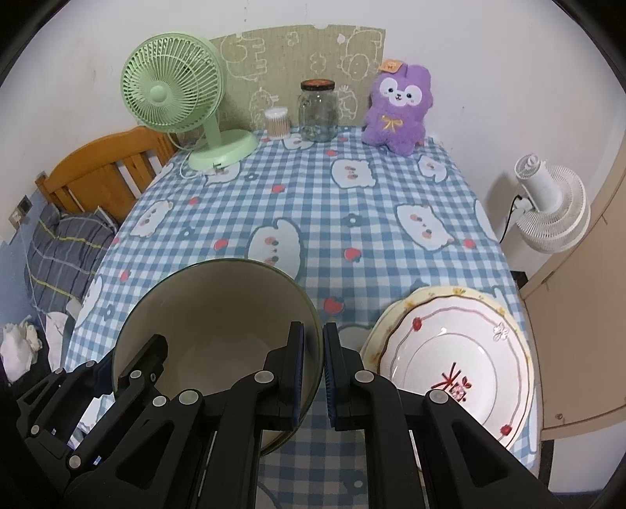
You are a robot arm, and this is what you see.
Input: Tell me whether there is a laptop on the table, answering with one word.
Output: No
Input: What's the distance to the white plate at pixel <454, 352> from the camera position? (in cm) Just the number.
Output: 20.6
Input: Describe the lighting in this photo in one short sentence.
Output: The scene is brightly and fairly evenly lit.
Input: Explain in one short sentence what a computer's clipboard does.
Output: It temporarily holds copied or cut data so it can be pasted elsewhere.
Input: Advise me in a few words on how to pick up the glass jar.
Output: Grip its sides gently and keep it upright.
